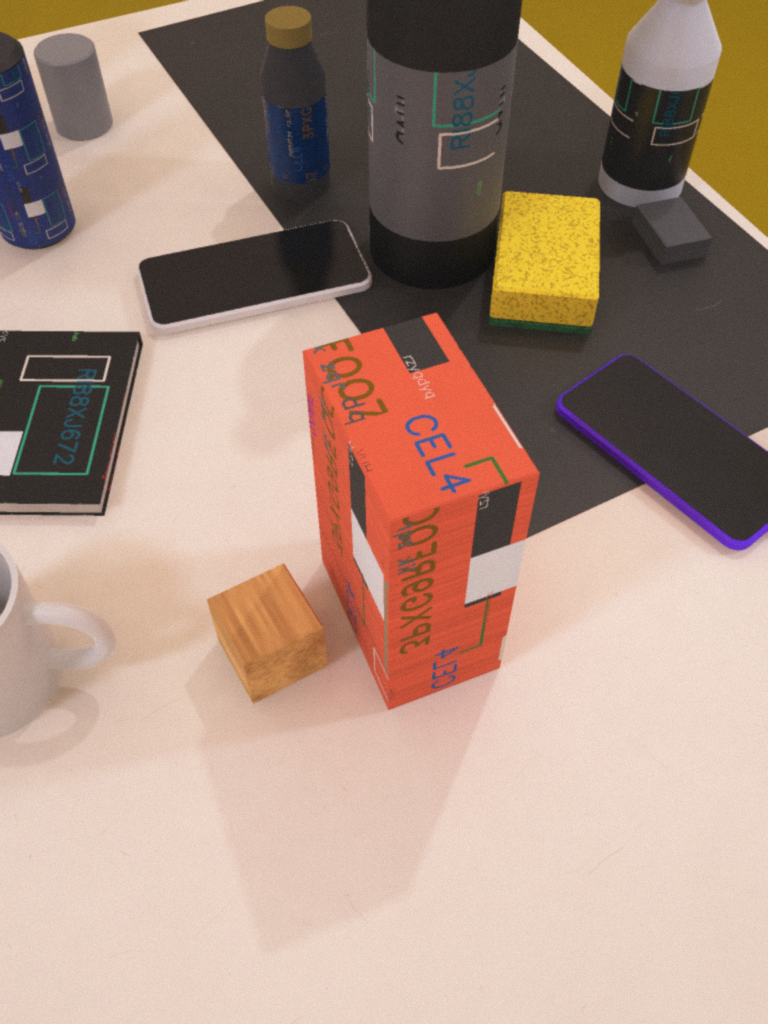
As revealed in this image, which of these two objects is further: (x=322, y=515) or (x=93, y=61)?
(x=93, y=61)

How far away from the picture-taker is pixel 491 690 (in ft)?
1.611

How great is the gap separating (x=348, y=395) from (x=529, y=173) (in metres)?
0.430

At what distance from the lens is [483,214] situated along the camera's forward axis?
0.632 meters

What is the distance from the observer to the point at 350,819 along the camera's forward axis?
0.452 m

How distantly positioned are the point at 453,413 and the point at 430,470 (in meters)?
0.030

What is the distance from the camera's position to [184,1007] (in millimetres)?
406

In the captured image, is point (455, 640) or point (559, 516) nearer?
point (455, 640)

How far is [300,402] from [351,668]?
187 mm

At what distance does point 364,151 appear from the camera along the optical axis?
2.497 feet

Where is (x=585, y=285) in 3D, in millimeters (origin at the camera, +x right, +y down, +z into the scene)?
(128, -144, 620)

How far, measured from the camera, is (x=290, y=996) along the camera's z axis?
0.408 meters

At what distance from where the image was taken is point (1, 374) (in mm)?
605

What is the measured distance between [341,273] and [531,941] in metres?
0.434

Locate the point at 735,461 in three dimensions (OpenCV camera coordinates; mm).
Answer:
(204, -29, 567)

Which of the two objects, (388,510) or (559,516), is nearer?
(388,510)

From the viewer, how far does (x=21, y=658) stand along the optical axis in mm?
450
